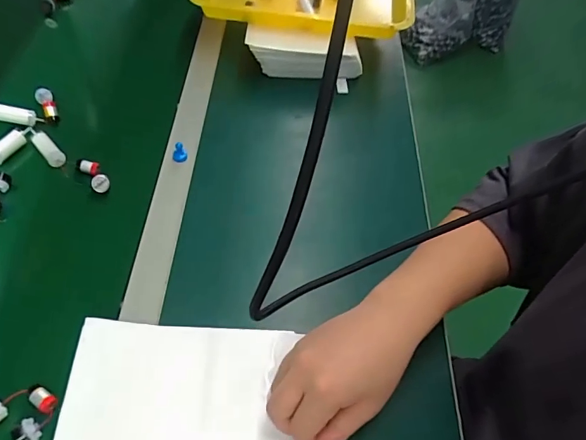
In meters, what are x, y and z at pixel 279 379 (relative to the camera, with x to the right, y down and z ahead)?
(-0.013, 0.137, 0.364)

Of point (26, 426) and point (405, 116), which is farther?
point (405, 116)

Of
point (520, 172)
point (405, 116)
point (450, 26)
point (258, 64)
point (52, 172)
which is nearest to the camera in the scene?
point (520, 172)

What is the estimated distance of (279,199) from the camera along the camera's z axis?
0.638m

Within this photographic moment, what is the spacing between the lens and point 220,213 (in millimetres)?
619

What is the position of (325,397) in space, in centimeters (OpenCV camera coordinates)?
(2.4, 13.5, 32.4)

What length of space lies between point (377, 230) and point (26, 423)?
0.528 m

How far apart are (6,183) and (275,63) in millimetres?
398

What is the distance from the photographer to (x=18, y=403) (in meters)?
0.359

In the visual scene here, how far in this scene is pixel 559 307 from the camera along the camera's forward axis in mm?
330

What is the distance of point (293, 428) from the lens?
0.351 m

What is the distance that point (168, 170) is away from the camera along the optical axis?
57.7 centimetres

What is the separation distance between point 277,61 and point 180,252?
1.022 ft

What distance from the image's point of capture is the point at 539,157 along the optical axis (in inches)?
17.05

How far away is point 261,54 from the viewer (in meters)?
0.627

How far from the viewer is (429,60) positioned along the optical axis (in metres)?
2.087

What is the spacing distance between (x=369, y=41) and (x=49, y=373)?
640 millimetres

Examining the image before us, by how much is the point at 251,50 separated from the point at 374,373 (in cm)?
47.1

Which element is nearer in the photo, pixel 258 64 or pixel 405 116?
pixel 258 64

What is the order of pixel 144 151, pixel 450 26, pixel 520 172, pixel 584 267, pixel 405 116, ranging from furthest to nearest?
1. pixel 450 26
2. pixel 144 151
3. pixel 405 116
4. pixel 520 172
5. pixel 584 267

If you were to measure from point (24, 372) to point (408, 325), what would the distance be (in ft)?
1.414

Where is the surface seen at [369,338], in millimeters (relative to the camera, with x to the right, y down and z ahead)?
(62, 98, 361)

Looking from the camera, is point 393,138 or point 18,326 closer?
point 18,326
